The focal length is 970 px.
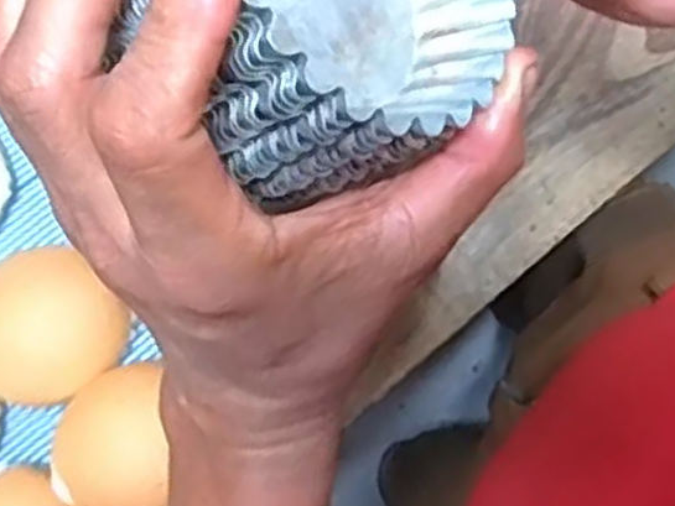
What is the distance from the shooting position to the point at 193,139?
0.20 metres

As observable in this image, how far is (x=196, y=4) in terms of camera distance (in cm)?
18.9

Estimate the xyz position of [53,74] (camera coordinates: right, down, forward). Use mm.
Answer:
(-59, -37, 203)

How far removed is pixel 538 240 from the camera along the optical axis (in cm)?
61.3

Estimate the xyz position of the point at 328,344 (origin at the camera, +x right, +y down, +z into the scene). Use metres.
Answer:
(-0.002, 0.023, 0.260)

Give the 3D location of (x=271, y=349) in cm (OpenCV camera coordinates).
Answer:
(-1.6, 2.3, 25.0)

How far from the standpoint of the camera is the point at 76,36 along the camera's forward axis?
0.20m

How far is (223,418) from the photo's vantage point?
0.28 metres

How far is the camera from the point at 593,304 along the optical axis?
0.61 meters

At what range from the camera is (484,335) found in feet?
4.34

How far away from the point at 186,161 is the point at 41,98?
3.4 cm

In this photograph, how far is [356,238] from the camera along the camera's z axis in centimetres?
24.4

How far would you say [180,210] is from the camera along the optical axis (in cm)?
20.6
